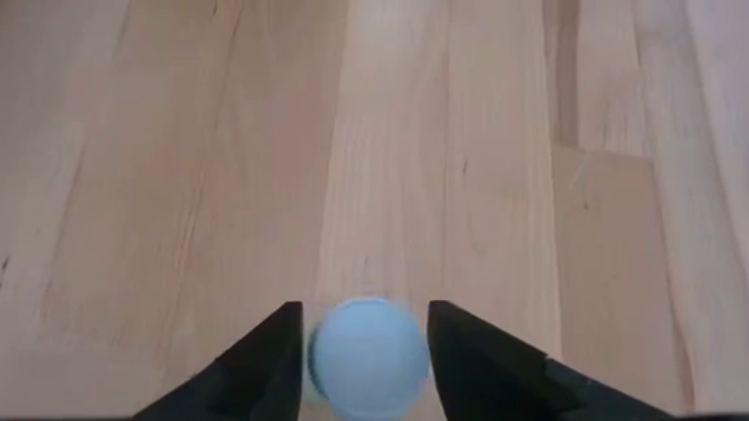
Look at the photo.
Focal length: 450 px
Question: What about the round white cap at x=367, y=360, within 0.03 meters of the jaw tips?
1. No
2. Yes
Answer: 2

